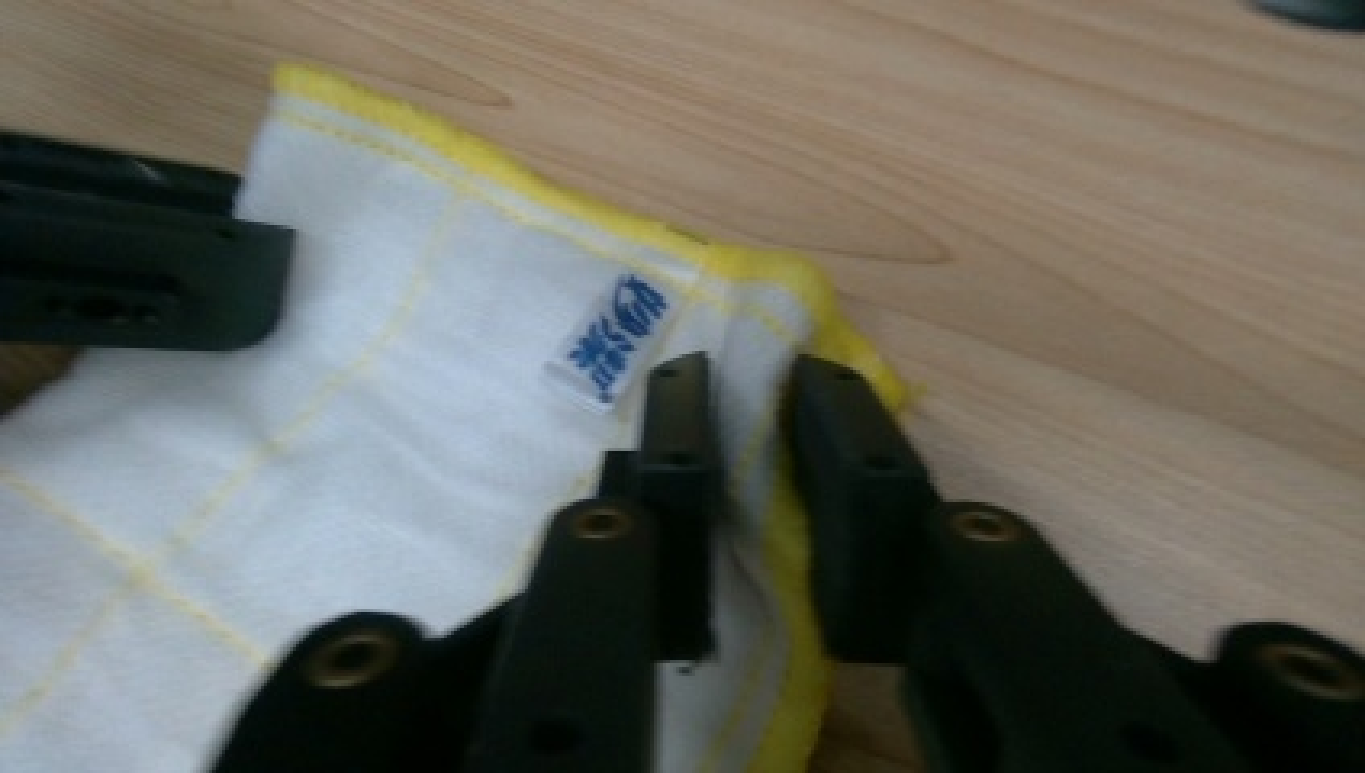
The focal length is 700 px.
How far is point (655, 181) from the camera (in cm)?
14.0
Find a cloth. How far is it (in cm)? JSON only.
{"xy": [313, 475], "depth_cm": 10.3}
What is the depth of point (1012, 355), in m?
0.12
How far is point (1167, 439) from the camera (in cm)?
10.7
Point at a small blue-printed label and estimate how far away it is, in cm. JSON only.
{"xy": [593, 365], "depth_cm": 10.1}
